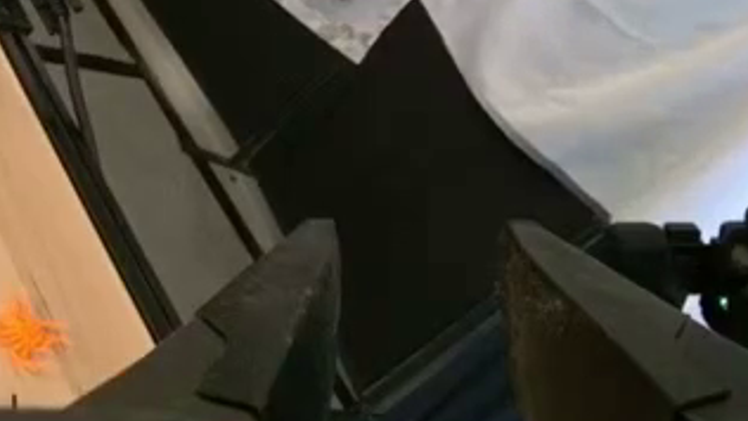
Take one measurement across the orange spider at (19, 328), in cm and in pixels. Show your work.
True size: about 2.3 cm
Opposite edges: (3, 313), (48, 354)
Apparent size = sqrt((48 - 3)^2 + (354 - 313)^2) = 61 px
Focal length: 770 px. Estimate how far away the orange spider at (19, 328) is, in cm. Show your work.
Depth = focal length * true size / apparent size = 770 * 2.3 / 61 = 29.0 cm
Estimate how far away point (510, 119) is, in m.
1.883
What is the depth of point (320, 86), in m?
2.295
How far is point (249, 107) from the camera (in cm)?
249.9
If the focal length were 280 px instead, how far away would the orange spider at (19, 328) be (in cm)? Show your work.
Depth = focal length * true size / apparent size = 280 * 2.3 / 61 = 10.6 cm
